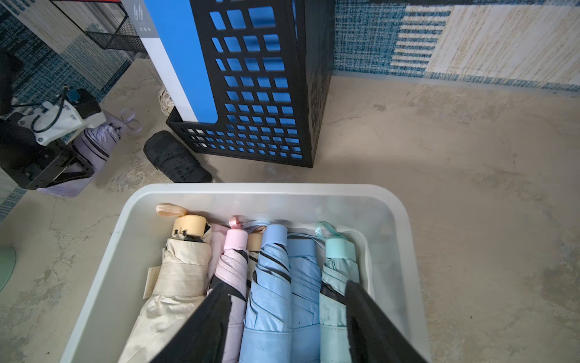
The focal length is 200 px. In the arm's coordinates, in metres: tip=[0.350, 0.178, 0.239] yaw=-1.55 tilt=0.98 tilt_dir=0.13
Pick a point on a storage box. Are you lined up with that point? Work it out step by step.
Storage box: at (251, 188)
Where the gripper would land, going straight down: (311, 300)
Offset right in the image ≈ -0.052 m
Offset up in the image ≈ 0.094 m
Image right, in the arm's axes = (cos(yaw), sin(yaw)) = (cos(-1.55), sin(-1.55)) = (0.021, -1.000)
Image up, in the arm's axes = (-sin(yaw), cos(yaw)) = (1.000, 0.021)
Move = offset right · image right + offset up · image up = -0.052 · (0.021, -1.000) + 0.094 · (1.000, 0.021) = (0.093, 0.054) m
New position = tip + move = (0.350, 0.178) + (0.093, 0.054) = (0.443, 0.232) m
Length of the move = √(0.093² + 0.054²) = 0.108 m
Lined up (within 0.02 m)? 0.108 ≥ 0.02, so no
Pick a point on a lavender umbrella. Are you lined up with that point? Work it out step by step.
Lavender umbrella: at (97, 141)
Where the gripper would land, going straight down: (311, 300)
Offset right in the image ≈ -0.358 m
Offset up in the image ≈ 0.223 m
Image right, in the arm's axes = (cos(yaw), sin(yaw)) = (cos(-1.55), sin(-1.55)) = (0.021, -1.000)
Image up, in the arm's axes = (-sin(yaw), cos(yaw)) = (1.000, 0.021)
Move = offset right · image right + offset up · image up = -0.358 · (0.021, -1.000) + 0.223 · (1.000, 0.021) = (0.215, 0.363) m
New position = tip + move = (0.350, 0.178) + (0.215, 0.363) = (0.565, 0.541) m
Length of the move = √(0.215² + 0.363²) = 0.422 m
Lined up (within 0.02 m)? 0.422 ≥ 0.02, so no
